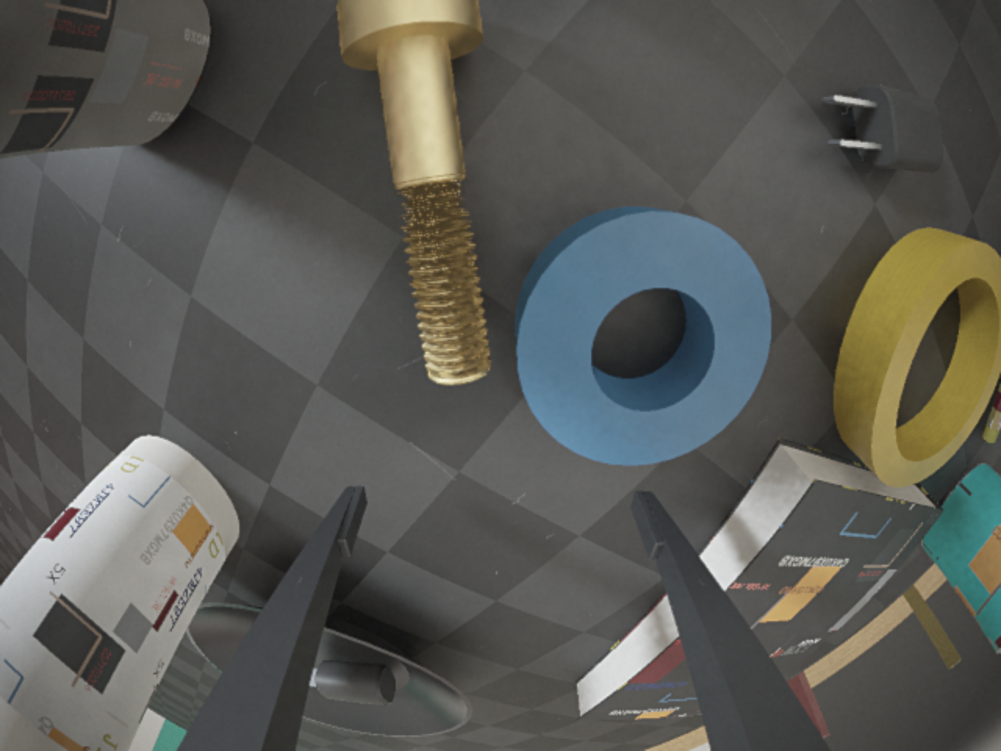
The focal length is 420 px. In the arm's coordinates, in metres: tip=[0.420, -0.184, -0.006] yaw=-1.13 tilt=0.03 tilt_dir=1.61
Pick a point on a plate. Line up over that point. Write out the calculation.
Plate: at (413, 689)
Where the gripper would land: (501, 460)
Gap right in the image ~ -0.046 m
Gap up in the image ~ -0.180 m
Image right, in the arm's axes = (cos(yaw), sin(yaw)) = (cos(-1.13), sin(-1.13)) = (0.427, -0.904)
Image up, in the arm's axes = (-sin(yaw), cos(yaw)) = (0.904, 0.427)
Move = gap right * image right + gap up * image up = -0.046 * (0.427, -0.904) + (-0.180) * (0.904, 0.427) = (-0.182, -0.035) m
Target = tip + move = (0.420, -0.184) + (-0.182, -0.035) = (0.238, -0.219) m
Length of the move = sqrt((-0.182)**2 + (-0.035)**2) = 0.185 m
Already lined up (within 0.02 m)? 0.185 >= 0.02, so no
